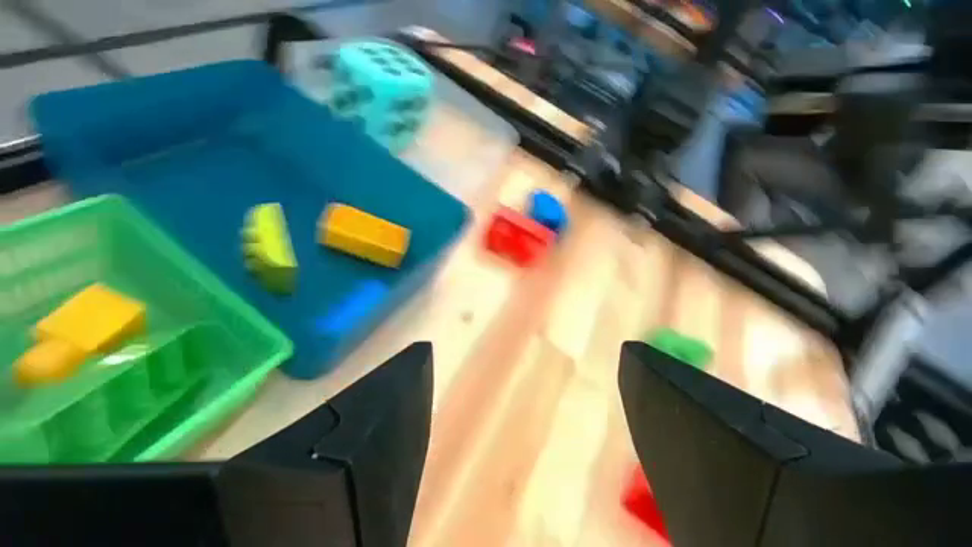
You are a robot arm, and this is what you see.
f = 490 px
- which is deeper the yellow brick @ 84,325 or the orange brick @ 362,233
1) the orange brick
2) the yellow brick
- 1) the orange brick
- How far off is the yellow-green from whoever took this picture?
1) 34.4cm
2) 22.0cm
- 1) 34.4cm
